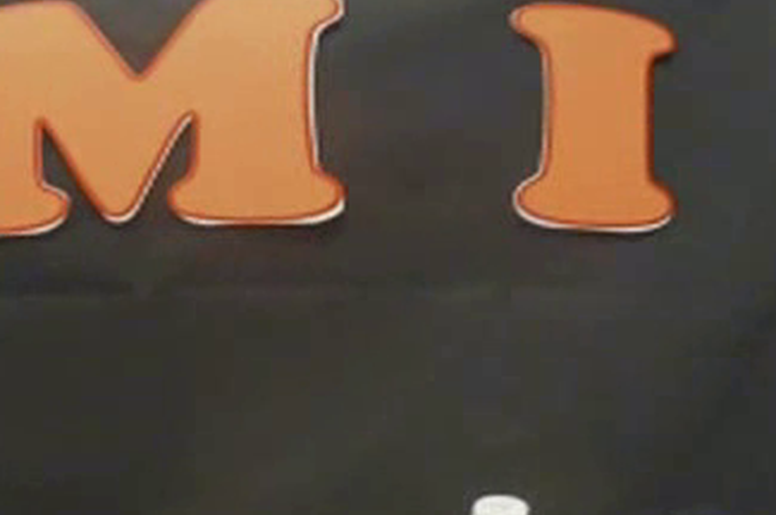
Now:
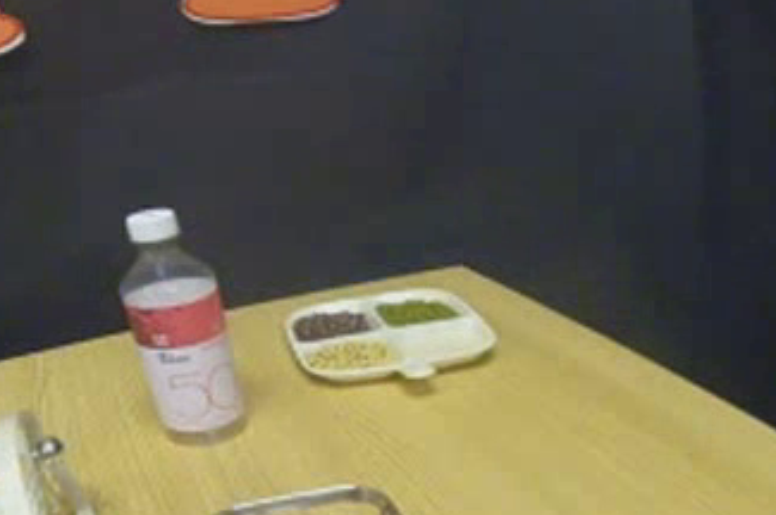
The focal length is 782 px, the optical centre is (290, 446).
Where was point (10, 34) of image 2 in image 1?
[329, 200]
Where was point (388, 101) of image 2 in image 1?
[703, 347]
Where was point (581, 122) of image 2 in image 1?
out of view
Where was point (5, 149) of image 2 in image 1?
[302, 338]
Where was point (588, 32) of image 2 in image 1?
out of view
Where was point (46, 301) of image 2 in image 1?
out of view
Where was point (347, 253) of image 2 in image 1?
out of view
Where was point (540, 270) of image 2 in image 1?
out of view
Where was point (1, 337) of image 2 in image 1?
out of view
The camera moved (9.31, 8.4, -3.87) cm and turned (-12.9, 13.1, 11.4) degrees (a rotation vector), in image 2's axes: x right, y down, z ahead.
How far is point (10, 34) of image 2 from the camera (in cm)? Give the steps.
Same point in image 1: (329, 200)
Lens distortion: too large to triangulate
Depth by eye ~ 58.7 cm
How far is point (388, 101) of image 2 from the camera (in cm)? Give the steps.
Same point in image 1: (703, 347)
Lens distortion: too large to triangulate
Depth by eye ~ 72.4 cm
